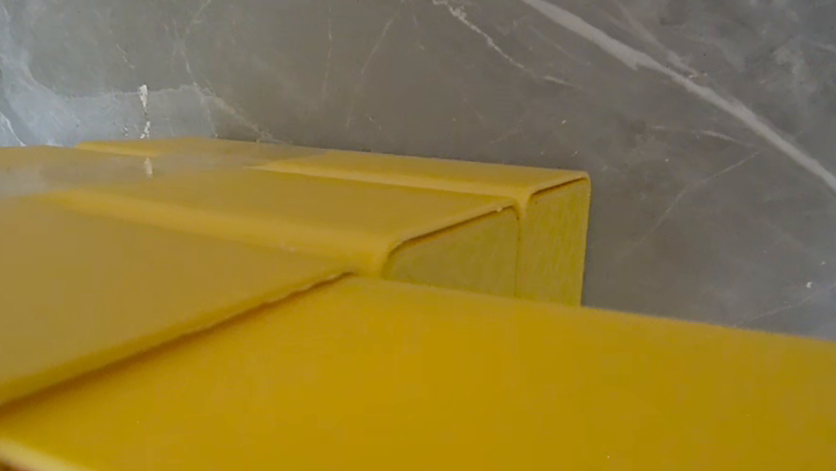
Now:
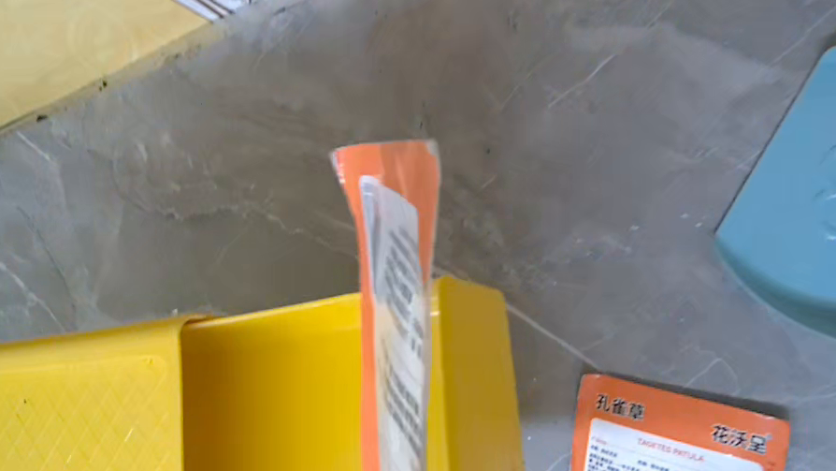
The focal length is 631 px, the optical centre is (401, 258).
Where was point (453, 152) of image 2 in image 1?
out of view
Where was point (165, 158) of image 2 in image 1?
out of view
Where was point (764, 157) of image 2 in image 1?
out of view
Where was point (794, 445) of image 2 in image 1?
out of view
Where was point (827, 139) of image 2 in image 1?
out of view
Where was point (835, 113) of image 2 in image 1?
out of view
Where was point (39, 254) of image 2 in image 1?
out of view
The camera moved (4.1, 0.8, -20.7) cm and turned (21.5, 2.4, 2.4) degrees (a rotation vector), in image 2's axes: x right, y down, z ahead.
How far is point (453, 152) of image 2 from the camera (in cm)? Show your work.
In image 1: out of view, so can't triangulate
Depth by eye ≈ 44.6 cm
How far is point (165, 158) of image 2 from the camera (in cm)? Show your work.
In image 1: out of view, so can't triangulate
Depth by eye ≈ 57.3 cm
